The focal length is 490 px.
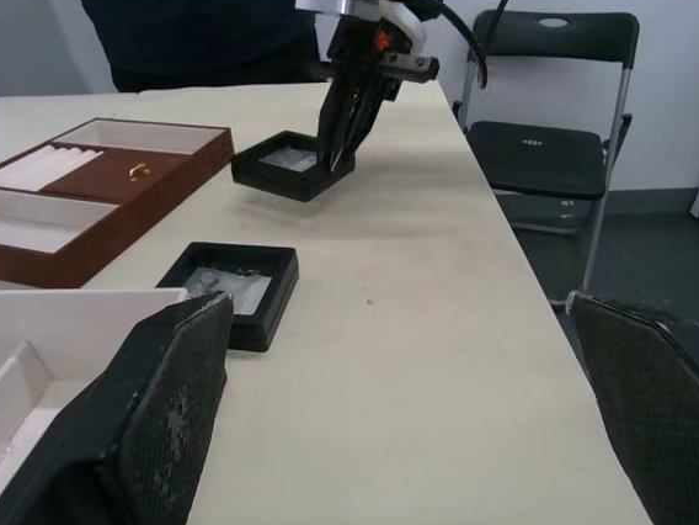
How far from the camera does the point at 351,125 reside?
0.335 meters

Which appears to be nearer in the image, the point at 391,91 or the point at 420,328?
the point at 420,328

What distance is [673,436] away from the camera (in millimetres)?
68

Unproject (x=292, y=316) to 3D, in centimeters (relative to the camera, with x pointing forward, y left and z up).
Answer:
(27.0, 3.2, -2.9)

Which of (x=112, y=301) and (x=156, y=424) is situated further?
(x=112, y=301)

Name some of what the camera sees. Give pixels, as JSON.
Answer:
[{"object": "folding chair", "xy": [544, 149]}]

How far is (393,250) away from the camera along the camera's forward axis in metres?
0.316

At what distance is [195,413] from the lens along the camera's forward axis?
78 mm

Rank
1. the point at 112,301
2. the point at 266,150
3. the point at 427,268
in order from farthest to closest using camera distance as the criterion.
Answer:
the point at 266,150 → the point at 427,268 → the point at 112,301

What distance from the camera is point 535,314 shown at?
0.261m

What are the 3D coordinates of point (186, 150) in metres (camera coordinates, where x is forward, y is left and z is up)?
(0.432, 0.145, 0.099)

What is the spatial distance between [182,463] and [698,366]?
0.242ft

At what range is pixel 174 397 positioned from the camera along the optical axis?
0.228 feet

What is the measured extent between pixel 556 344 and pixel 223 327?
197 millimetres

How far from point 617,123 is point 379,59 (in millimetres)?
1144

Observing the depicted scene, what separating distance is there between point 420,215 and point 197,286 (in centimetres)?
16.3

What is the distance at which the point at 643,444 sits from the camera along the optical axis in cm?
7.5

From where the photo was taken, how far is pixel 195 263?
29.2 centimetres
